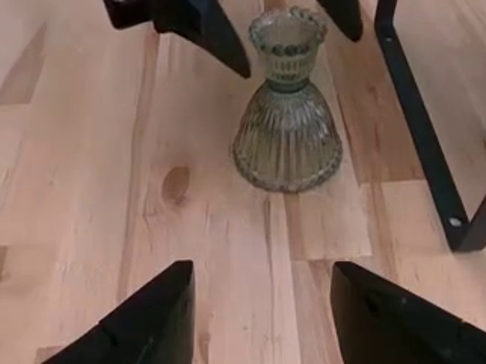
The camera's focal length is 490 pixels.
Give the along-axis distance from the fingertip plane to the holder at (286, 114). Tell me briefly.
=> The approach-axis offset between the TCP and the holder at (286, 114) is 7.0 in.
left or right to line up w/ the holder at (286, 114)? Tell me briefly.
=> To line up with the holder at (286, 114), the gripper must shift right.
